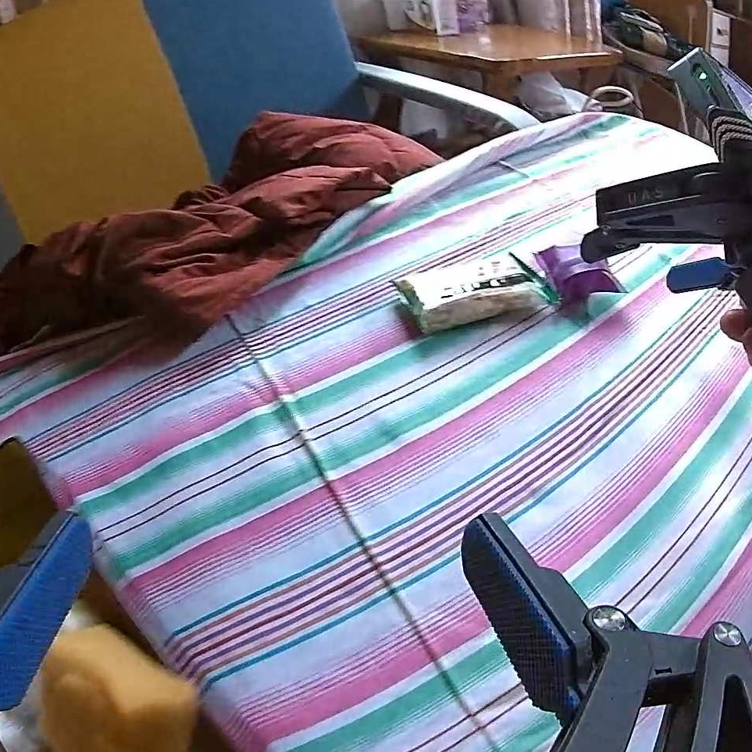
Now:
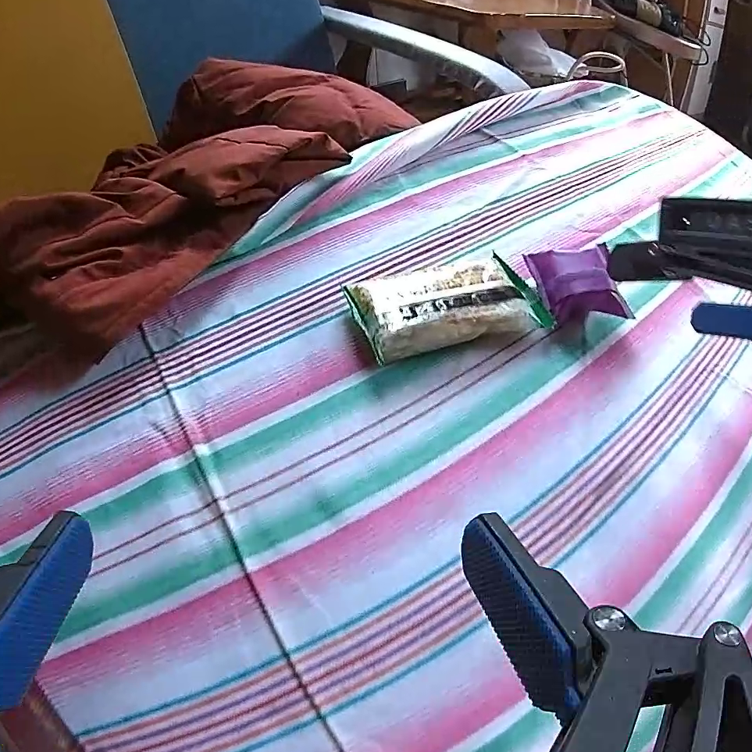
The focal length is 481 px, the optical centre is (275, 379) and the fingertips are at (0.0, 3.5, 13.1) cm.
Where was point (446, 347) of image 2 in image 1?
[475, 321]
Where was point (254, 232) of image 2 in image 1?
[318, 245]
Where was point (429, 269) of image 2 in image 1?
[459, 265]
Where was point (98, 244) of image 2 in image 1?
[195, 251]
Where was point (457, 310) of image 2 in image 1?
[481, 290]
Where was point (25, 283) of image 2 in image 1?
[135, 278]
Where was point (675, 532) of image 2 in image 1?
[672, 454]
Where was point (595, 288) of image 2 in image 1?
[589, 269]
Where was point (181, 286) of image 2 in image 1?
[264, 283]
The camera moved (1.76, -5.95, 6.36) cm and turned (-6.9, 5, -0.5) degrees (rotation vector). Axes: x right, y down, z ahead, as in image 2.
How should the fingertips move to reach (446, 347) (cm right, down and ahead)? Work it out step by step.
In image 1: (475, 321)
Lens distortion: small
Corrected for the turn = (475, 321) rotated by (6.9, -5, 0.5) degrees = (432, 265)
Shift in y = 265 - 347 = -82 px
Pixels from centre = 265 - 379 = -114 px
Depth = (focal length * move down - pixels from centre * move ahead) / shift = (481 * (-5.95) - (-114) * 6.36) / (-82) = (-2861.95 - (-725.04)) / (-82) = -2136.91 / (-82) = 26.1 cm
Right of the camera ~ 9.7 cm
Down from the camera ~ -1.8 cm
From the fingertips = (right, down, depth) - fingertips = (9.7, -1.8, 26.1) - (0.0, 3.5, 13.1) = (9.7, -5.3, 13.0) cm
Between the fingers? no
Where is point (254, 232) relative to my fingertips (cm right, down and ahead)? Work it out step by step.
In image 1: (318, 245)
Lens distortion: small
Corrected for the turn = (318, 245) rotated by (6.9, -5, 0.5) degrees = (278, 181)
Shift in y = 181 - 232 = -51 px
Pixels from centre = 181 - 379 = -198 px
Depth = (focal length * move down - pixels from centre * move ahead) / shift = (481 * (-5.95) - (-198) * 6.36) / (-51) = (-2861.95 - (-1259.28)) / (-51) = -1602.67 / (-51) = 31.4 cm
Right of the camera ~ -1.4 cm
Down from the camera ~ -9.9 cm
From the fingertips = (right, down, depth) - fingertips = (-1.4, -9.9, 31.4) - (0.0, 3.5, 13.1) = (-1.4, -13.4, 18.3) cm
Between the fingers? no
